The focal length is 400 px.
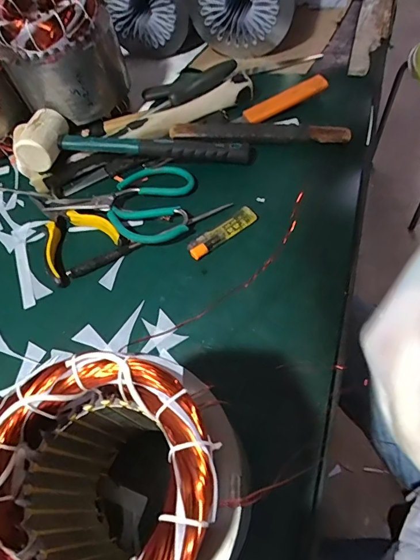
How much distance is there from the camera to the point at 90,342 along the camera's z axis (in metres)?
0.422

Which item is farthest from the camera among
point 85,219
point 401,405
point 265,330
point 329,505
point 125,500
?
point 329,505

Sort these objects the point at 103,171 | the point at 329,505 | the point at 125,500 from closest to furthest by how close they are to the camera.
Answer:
the point at 125,500
the point at 103,171
the point at 329,505

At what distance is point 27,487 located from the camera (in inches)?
9.00

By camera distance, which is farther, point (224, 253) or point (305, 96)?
point (305, 96)

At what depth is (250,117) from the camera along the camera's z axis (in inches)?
21.51

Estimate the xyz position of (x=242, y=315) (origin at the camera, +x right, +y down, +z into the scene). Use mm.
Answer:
(33, 37, 407)

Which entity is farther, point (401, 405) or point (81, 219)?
point (81, 219)

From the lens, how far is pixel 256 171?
49.8 centimetres

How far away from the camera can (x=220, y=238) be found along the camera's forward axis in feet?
1.494

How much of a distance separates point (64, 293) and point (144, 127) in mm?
251

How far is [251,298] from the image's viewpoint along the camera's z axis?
0.413 metres

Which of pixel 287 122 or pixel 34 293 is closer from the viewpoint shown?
pixel 34 293

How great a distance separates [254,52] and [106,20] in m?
0.251

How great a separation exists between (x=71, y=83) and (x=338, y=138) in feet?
1.148

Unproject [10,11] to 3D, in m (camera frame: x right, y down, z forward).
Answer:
(-0.253, -0.341, 0.504)

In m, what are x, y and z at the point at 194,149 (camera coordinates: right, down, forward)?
(-0.019, -0.164, 0.502)

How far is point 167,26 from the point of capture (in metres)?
0.650

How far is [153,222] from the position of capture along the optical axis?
48.8 cm

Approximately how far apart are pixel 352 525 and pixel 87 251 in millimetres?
948

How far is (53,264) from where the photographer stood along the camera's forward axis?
47.2 cm

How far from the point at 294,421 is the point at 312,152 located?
13.05 inches

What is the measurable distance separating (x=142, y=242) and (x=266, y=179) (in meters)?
0.170
